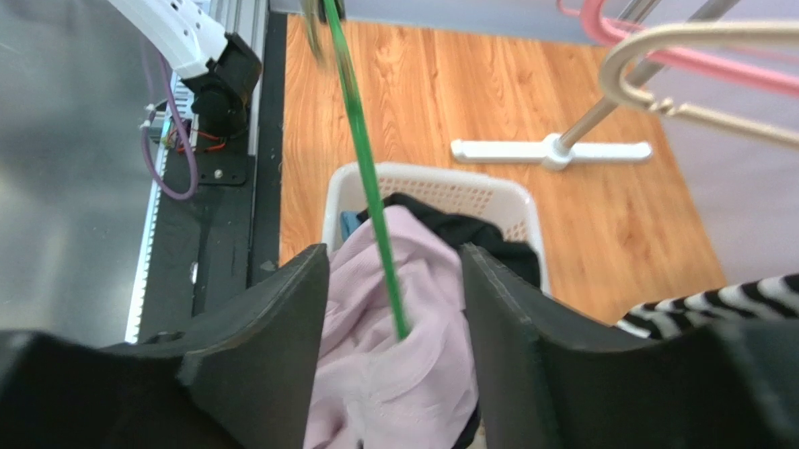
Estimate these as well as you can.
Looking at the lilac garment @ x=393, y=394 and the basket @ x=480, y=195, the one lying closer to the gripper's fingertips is the lilac garment.
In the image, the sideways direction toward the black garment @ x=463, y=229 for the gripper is right.
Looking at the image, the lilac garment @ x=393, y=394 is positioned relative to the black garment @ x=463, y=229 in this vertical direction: down.
